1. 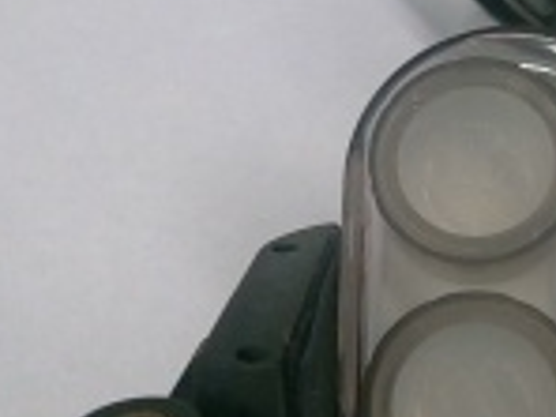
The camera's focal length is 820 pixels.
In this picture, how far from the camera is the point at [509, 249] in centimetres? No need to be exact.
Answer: ~8 cm
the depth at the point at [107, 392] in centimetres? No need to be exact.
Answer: ~16 cm
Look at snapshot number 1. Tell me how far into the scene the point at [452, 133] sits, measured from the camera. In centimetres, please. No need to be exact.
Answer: ~9 cm
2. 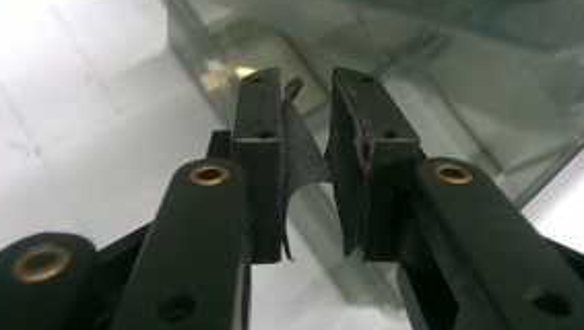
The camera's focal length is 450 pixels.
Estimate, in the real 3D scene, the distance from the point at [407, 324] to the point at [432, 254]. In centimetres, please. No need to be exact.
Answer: ~10 cm
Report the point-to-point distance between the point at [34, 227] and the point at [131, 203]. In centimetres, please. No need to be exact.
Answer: ~3 cm
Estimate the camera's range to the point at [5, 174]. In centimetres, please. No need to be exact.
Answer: ~15 cm
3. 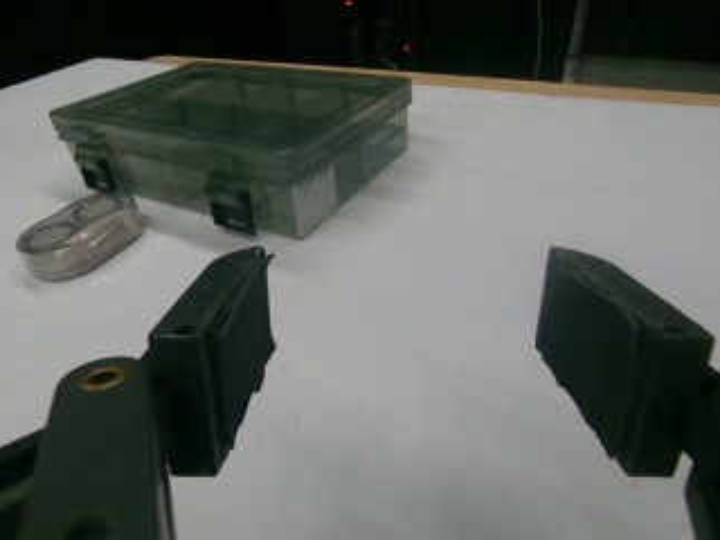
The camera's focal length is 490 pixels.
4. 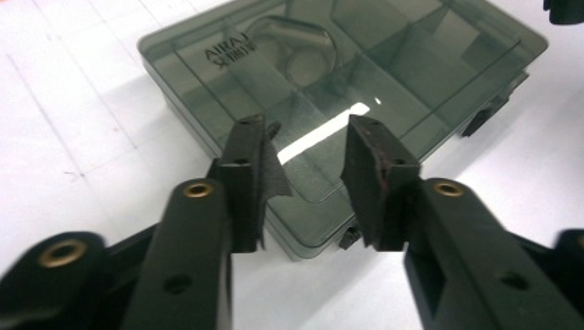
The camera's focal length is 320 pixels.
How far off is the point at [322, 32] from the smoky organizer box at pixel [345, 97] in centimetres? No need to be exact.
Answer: ~5 cm
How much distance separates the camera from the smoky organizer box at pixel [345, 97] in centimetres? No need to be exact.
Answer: ~17 cm
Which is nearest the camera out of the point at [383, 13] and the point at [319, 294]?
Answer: The point at [319, 294]
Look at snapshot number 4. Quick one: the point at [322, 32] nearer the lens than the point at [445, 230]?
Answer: No
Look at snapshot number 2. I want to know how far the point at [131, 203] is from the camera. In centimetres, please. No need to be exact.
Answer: ~15 cm
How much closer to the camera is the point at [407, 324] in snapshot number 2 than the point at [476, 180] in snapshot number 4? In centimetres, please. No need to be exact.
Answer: 3 cm
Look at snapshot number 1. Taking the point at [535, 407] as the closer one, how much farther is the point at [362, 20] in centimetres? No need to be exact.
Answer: ~10 cm
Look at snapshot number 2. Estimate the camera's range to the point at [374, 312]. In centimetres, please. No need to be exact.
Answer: ~17 cm
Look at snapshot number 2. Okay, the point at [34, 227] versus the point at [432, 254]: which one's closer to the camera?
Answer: The point at [432, 254]
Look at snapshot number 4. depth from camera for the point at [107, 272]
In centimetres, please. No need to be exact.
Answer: ~6 cm
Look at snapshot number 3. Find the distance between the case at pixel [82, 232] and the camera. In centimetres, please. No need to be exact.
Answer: ~25 cm
